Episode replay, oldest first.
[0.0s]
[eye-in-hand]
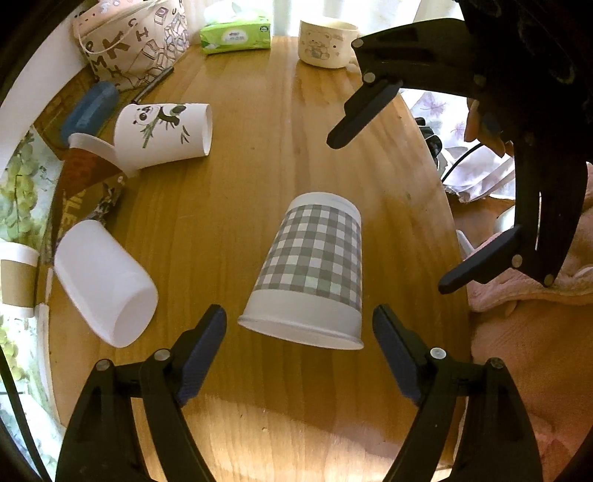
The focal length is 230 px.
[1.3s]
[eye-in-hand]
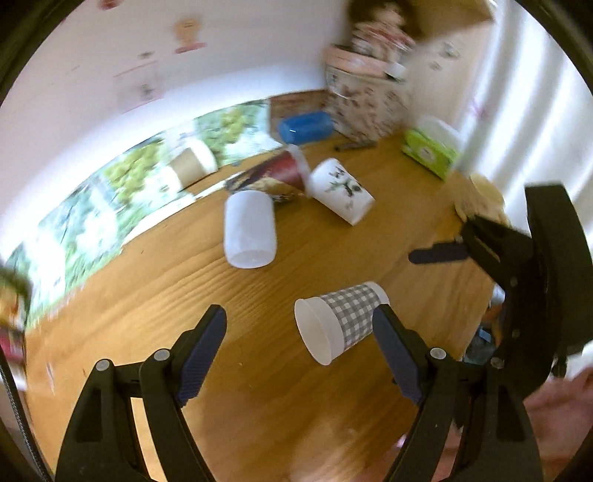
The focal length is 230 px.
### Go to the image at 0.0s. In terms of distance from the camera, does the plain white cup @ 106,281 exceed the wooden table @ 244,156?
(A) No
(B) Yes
(A)

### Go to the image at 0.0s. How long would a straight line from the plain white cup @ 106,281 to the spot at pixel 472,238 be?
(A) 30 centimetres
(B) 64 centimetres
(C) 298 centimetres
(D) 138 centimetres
(D)

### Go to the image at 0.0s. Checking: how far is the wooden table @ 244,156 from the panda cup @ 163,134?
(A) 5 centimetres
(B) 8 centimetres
(B)

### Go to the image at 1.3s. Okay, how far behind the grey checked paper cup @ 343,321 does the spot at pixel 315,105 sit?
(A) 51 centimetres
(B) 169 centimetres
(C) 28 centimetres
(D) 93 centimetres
(C)

